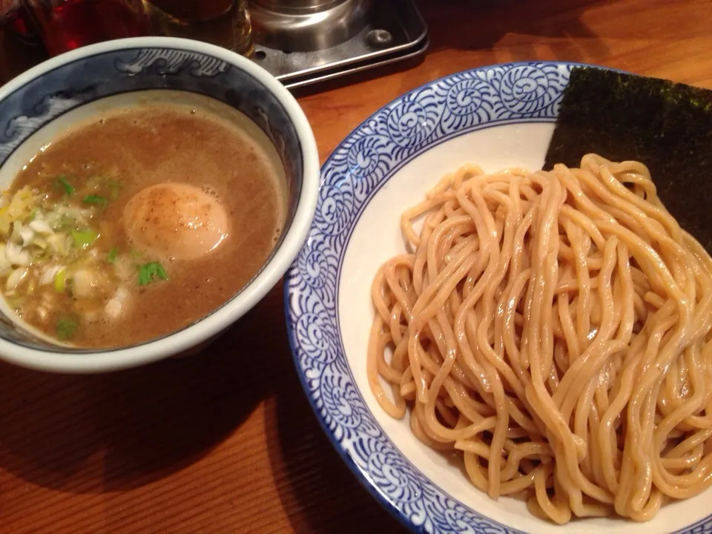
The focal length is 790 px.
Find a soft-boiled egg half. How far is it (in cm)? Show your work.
Location: (176, 221)
Edges: (123, 215), (228, 226)
Apparent size = √((228 − 123)² + (226 − 215)²) = 106 px
True size ≈ 4.7 cm
Distance from the camera = focal length × true size ÷ apparent size = 790 × 4.7 ÷ 106 = 35.0 cm
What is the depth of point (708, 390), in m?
0.357
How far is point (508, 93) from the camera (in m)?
0.417
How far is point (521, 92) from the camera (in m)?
0.418
